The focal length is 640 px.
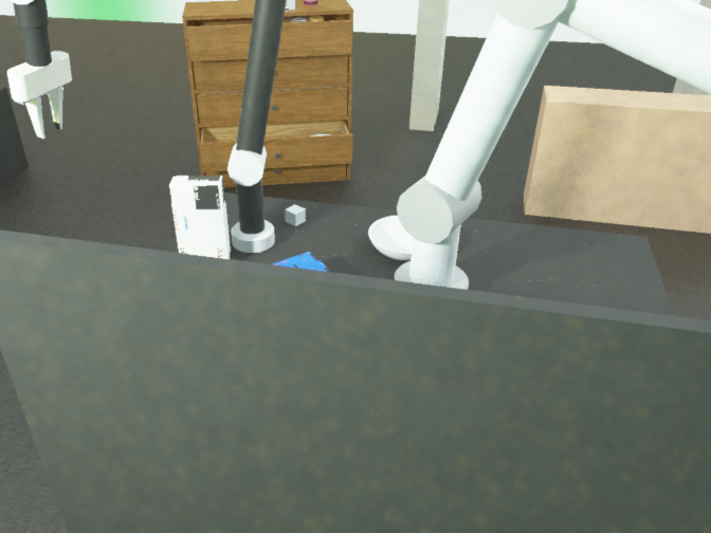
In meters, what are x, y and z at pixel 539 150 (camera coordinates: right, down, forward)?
(0.742, -0.470, 2.661)

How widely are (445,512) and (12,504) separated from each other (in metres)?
1.225

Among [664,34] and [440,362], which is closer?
[440,362]

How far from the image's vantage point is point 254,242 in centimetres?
124.6

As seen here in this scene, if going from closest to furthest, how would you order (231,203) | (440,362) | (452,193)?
(440,362), (452,193), (231,203)

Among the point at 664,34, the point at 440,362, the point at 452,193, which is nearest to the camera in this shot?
the point at 440,362

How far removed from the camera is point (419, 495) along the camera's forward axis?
2.708ft

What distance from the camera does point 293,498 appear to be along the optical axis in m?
0.882

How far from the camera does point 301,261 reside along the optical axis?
1.160 metres

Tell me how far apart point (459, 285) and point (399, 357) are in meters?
0.448

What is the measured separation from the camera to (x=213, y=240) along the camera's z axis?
1180mm

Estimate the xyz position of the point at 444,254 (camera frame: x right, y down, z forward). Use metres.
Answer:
(0.148, -0.020, 1.079)

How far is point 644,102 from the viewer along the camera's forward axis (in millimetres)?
2543

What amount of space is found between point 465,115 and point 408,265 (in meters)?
0.331

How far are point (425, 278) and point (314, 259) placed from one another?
20.5cm

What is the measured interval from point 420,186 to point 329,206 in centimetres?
45.4

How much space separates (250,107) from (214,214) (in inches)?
7.89

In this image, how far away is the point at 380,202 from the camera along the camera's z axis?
9.517 feet

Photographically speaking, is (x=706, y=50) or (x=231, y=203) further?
(x=231, y=203)

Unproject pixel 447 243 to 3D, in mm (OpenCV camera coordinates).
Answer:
(150, -37, 1068)

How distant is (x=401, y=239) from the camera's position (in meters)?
1.312

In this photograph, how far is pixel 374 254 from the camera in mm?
1271

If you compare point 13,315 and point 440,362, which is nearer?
point 440,362
